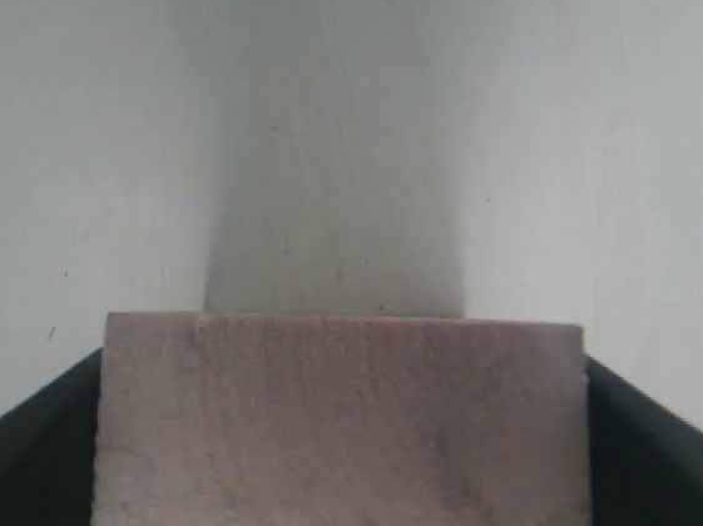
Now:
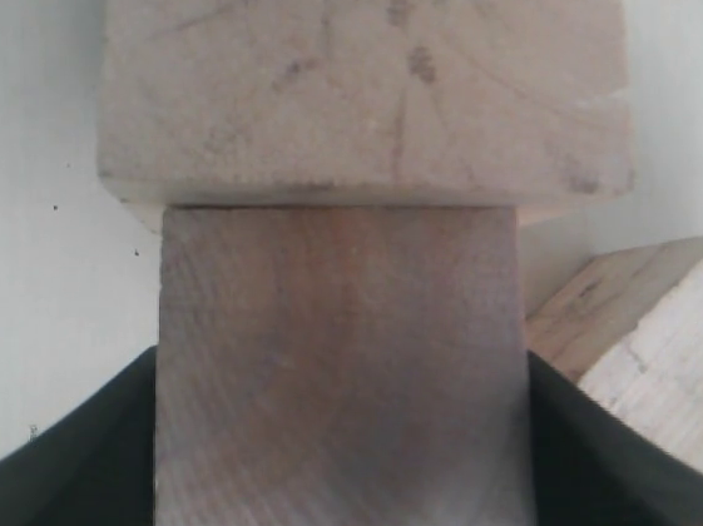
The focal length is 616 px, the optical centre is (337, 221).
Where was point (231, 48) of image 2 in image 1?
out of view
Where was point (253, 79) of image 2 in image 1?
out of view
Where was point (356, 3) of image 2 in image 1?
out of view
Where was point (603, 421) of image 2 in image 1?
on the gripper
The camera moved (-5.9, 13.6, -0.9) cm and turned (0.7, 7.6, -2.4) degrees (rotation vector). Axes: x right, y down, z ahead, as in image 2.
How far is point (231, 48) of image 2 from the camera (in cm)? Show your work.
Same point in image 1: out of view, so can't triangulate
Depth ~ 9.3 cm
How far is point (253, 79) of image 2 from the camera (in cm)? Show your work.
Same point in image 1: out of view, so can't triangulate
Depth ~ 9.2 cm
